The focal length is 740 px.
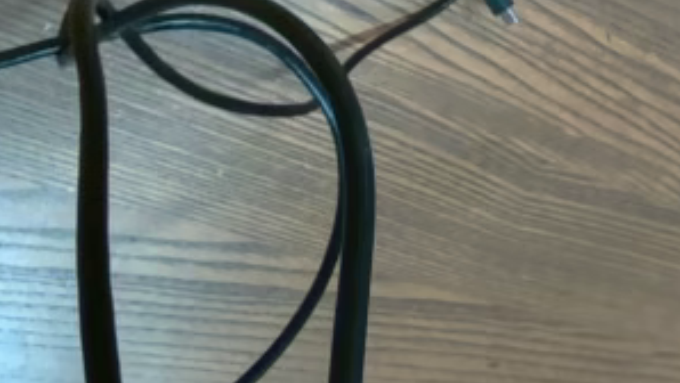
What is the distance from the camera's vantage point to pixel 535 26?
1.234 ft

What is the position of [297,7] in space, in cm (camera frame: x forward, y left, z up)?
(33.8, 1.9, 8.1)

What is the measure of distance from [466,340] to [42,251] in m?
0.248

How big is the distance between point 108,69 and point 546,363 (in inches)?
12.84

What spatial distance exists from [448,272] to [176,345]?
15.7 cm

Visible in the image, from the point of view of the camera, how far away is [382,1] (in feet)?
1.143

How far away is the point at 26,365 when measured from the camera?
371 millimetres

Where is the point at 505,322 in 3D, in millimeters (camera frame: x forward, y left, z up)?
(452, -102, -81)

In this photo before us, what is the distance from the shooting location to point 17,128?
324 millimetres

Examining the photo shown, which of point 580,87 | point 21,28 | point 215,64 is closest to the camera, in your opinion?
point 21,28

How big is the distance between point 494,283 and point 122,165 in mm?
223

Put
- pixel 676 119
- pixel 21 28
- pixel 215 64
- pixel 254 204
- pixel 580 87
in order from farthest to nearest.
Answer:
pixel 676 119
pixel 580 87
pixel 254 204
pixel 215 64
pixel 21 28

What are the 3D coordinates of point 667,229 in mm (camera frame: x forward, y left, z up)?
(460, -204, -24)

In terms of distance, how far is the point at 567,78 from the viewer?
394 mm

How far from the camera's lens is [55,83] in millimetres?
321

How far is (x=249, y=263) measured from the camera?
38.4cm

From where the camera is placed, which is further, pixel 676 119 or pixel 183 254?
pixel 676 119

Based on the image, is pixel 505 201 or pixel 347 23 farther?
pixel 505 201

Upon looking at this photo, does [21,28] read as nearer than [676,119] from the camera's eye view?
Yes

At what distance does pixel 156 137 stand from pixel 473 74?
0.158 meters

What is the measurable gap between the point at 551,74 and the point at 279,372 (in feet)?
0.723

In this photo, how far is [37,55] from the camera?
0.314m

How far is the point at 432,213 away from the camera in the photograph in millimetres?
404
